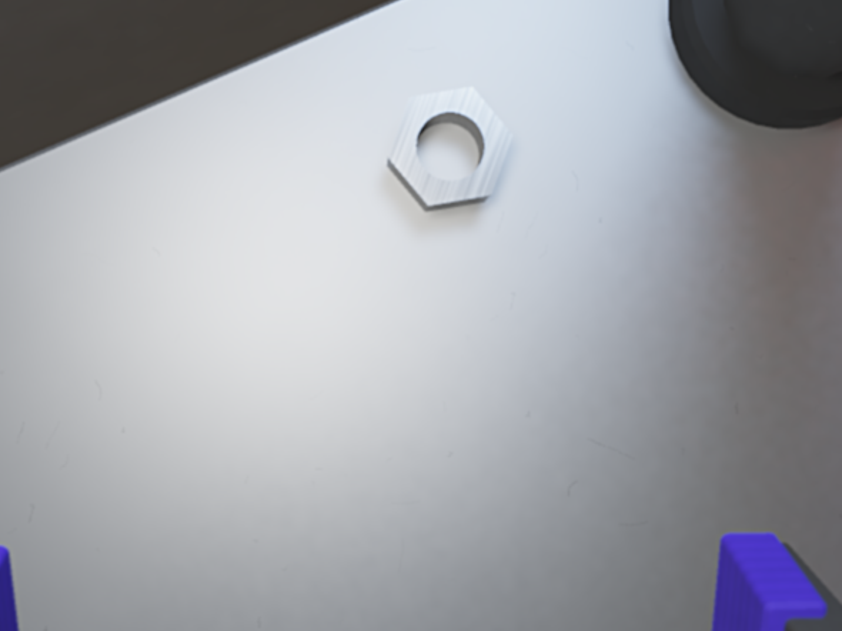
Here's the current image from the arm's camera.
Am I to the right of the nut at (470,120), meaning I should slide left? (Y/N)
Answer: N
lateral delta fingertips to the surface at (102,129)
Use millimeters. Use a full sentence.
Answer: The off-center distance of the surface at (102,129) from the gripper centerline is 95 millimeters left.
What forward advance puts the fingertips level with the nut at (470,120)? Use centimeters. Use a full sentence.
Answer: Moving straight along its axis, the tool tip reaches the level of the nut at (470,120) after 28.1 centimeters.
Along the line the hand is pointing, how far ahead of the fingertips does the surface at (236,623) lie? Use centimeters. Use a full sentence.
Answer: Along the gripper's pointing direction, the surface at (236,623) lies ahead of the fingertips by 23.7 centimeters.
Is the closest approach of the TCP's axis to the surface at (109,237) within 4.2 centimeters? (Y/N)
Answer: N
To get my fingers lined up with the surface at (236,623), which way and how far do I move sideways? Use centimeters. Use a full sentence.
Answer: Measured left/right from the fingertips, the surface at (236,623) sits 4.6 centimeters left.
